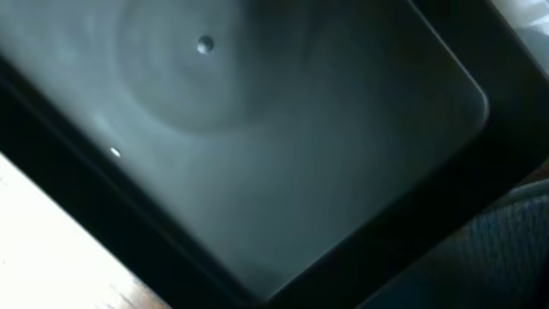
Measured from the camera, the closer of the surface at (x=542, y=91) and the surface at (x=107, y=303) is the surface at (x=542, y=91).
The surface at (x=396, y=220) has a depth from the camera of 261mm.
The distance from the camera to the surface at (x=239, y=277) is 265mm.
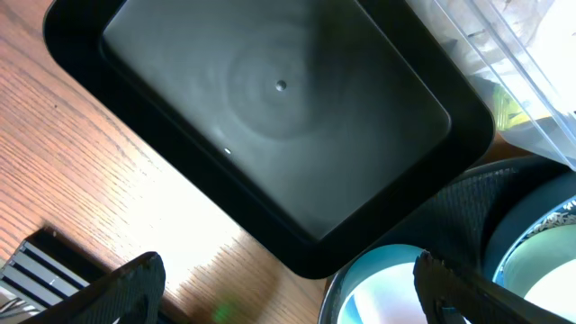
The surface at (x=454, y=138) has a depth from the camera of 239mm.
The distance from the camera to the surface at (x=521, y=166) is 246mm.
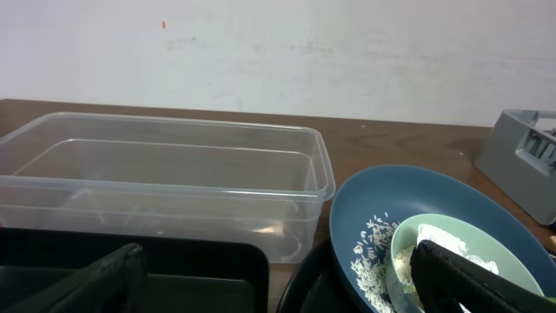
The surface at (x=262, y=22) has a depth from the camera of 515mm.
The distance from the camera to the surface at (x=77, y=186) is 224mm.
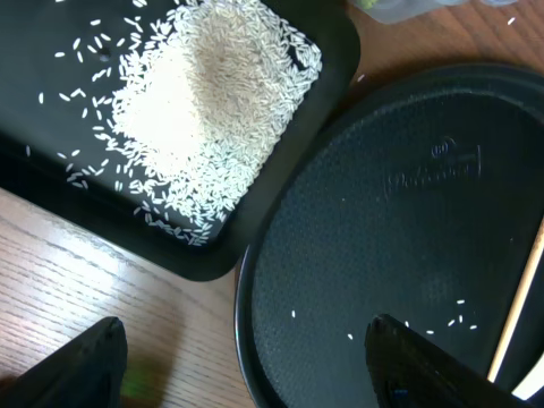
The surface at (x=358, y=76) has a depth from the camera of 272mm.
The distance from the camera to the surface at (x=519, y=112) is 308mm.
